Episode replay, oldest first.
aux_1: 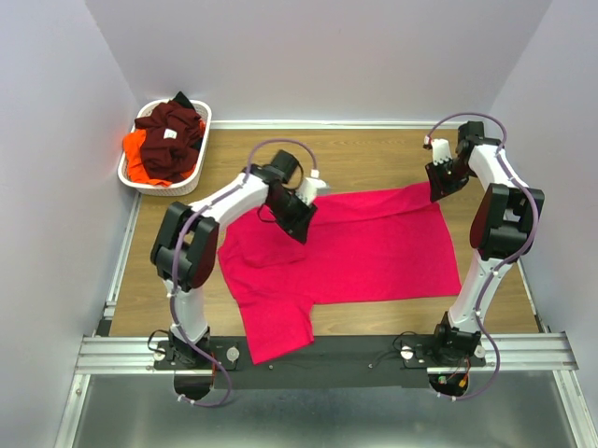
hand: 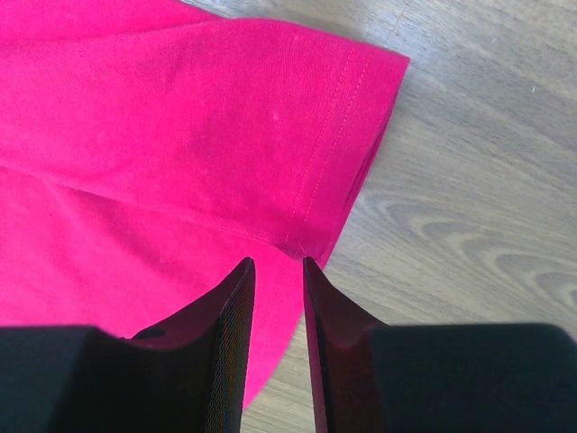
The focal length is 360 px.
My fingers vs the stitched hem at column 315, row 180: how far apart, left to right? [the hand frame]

right: 1.8 centimetres

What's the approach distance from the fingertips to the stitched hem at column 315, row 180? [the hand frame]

approx. 4.5 centimetres

